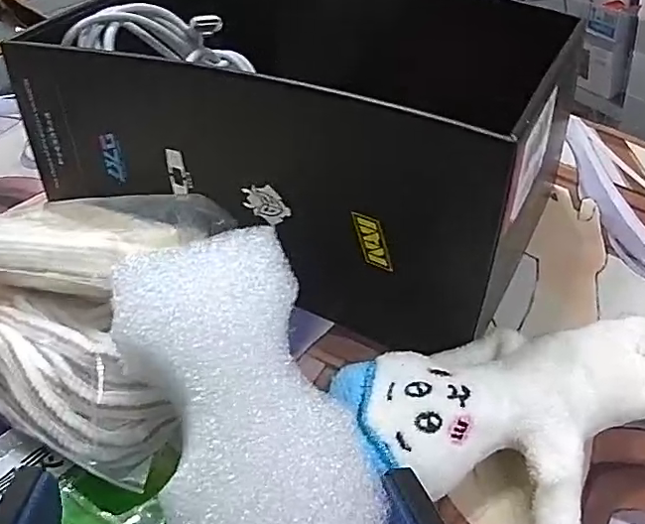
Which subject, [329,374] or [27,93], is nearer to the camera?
[329,374]

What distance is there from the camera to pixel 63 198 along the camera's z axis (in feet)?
0.72

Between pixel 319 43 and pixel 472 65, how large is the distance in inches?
2.67

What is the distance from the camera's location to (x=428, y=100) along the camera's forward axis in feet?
0.80

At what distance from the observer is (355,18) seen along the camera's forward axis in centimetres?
23.8

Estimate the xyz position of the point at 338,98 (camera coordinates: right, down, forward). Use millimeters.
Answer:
(4, -37, 134)

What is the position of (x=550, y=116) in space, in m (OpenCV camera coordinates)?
(0.065, -0.041, 0.159)

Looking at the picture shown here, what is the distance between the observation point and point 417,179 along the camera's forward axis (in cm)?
13.7

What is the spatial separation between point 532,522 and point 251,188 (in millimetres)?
113

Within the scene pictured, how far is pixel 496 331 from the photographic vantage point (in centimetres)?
15.5

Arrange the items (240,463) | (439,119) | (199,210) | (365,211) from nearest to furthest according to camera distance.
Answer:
(240,463), (439,119), (365,211), (199,210)

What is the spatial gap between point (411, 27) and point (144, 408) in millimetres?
180

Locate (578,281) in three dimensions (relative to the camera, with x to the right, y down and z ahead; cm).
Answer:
(9.0, 0.5, 20.0)

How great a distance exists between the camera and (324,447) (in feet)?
0.34

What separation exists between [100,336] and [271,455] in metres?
0.06

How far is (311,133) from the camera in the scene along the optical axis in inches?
5.67

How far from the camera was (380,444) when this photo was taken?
128mm

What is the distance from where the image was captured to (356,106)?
133 mm

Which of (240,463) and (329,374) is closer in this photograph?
(240,463)

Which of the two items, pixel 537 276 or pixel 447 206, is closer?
pixel 447 206

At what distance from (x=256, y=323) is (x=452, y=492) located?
2.73 inches

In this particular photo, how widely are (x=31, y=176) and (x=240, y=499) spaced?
213 mm

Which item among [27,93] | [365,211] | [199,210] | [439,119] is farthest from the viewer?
[27,93]
